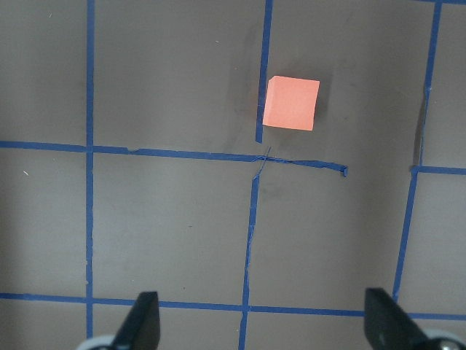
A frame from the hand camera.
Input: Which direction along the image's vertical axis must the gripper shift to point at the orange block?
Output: up
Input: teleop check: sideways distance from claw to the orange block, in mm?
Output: right: 58
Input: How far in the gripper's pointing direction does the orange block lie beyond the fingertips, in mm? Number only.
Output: 278
